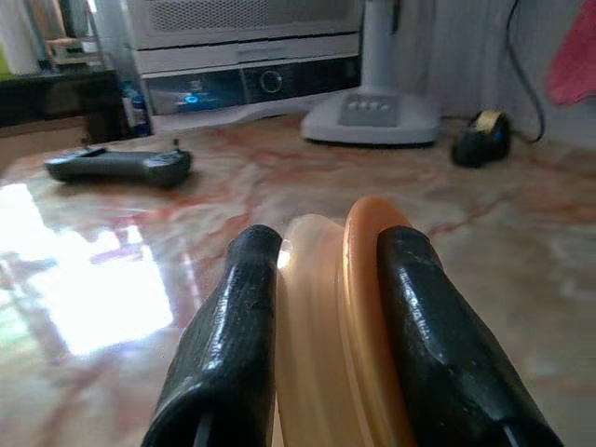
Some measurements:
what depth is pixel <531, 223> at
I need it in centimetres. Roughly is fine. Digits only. 35
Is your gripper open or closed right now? Closed, or nearly so
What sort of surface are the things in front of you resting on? They are on a glossy tabletop with a reddish-brown, marble-like look.
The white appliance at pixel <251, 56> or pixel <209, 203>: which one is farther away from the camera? white appliance at pixel <251, 56>
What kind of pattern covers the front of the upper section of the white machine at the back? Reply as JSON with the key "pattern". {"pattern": "mesh of small holes"}
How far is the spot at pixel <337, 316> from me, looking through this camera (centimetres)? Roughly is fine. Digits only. 8
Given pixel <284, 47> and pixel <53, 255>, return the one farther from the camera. pixel <284, 47>
